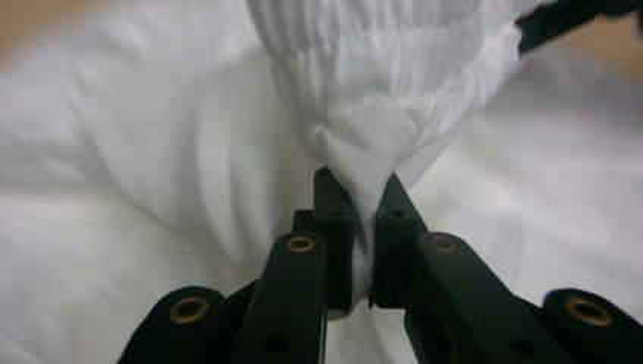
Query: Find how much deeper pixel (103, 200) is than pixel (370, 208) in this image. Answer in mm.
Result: 94mm
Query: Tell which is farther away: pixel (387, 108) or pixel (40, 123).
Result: pixel (40, 123)
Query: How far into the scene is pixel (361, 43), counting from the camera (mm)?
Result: 95mm
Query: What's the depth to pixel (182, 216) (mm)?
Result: 185mm
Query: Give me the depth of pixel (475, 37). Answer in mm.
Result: 124mm
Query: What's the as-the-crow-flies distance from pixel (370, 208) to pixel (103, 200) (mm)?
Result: 166mm
